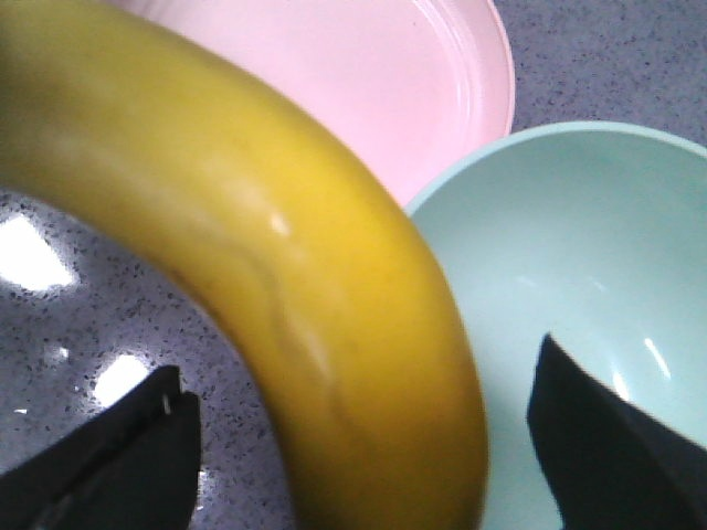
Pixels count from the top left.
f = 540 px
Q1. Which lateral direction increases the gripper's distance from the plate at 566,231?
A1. Left.

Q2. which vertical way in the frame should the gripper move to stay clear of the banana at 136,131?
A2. Down.

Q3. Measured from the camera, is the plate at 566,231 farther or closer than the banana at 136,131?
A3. Farther.

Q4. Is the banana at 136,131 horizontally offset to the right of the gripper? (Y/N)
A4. N.

